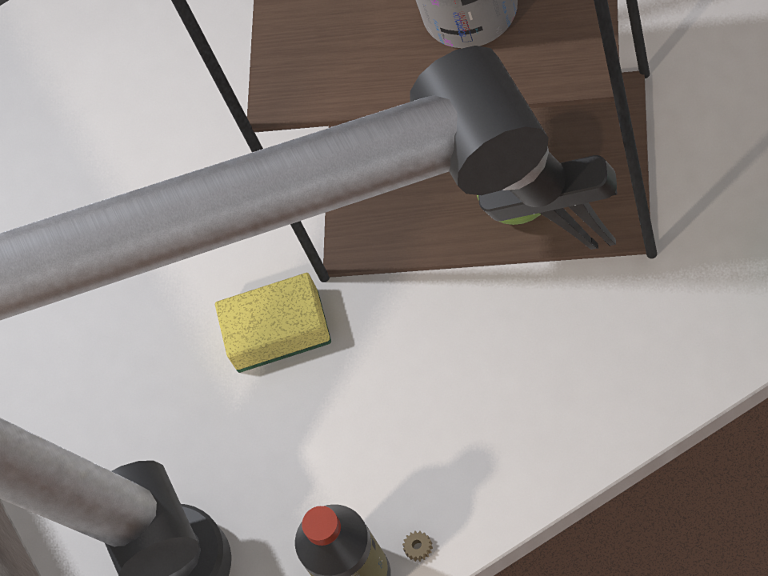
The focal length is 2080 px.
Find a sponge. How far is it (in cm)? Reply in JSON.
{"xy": [272, 322], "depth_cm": 191.9}
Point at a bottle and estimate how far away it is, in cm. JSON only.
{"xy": [338, 544], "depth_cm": 172.4}
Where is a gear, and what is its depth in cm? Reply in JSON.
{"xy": [420, 551], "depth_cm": 182.4}
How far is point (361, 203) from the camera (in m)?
1.991
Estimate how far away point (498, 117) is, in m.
1.447
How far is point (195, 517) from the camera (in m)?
1.854
